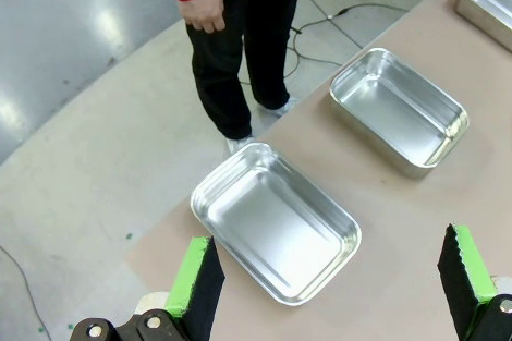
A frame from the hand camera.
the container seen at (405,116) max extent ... 19 centimetres
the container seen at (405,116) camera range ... 58 centimetres
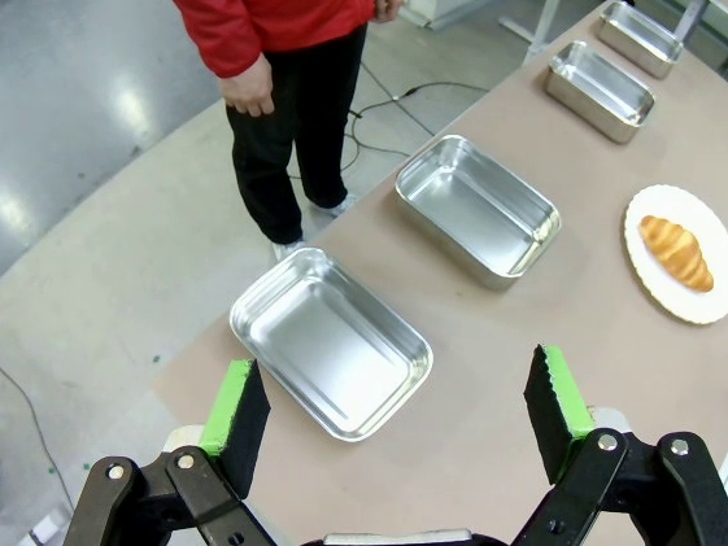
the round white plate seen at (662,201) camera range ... 60 centimetres
